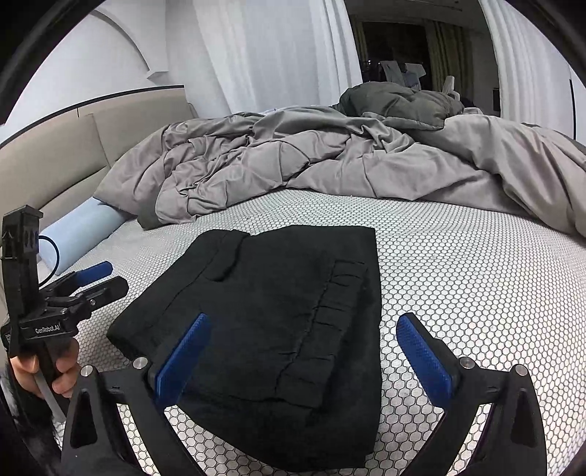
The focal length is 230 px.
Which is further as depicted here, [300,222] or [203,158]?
[203,158]

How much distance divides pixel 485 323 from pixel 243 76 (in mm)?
2048

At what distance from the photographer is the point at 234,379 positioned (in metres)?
0.148

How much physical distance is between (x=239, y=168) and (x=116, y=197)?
0.519 meters

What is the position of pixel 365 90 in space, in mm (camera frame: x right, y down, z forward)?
(212, -509, 570)

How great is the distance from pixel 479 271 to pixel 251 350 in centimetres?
29.0

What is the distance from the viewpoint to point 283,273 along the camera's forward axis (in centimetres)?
25.2

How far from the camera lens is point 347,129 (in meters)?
0.545

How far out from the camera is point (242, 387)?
0.462ft

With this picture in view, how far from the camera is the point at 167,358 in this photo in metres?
0.072

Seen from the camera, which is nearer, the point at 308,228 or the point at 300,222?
the point at 308,228

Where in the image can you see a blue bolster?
[81, 234]

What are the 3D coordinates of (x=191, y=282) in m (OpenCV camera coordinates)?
(-0.147, 0.047, 0.278)

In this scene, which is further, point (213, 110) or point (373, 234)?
point (213, 110)

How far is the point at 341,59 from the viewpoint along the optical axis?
3.728 ft

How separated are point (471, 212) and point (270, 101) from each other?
1.719 m

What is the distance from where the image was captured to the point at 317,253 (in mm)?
262

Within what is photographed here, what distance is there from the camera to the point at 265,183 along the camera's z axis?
0.577 m
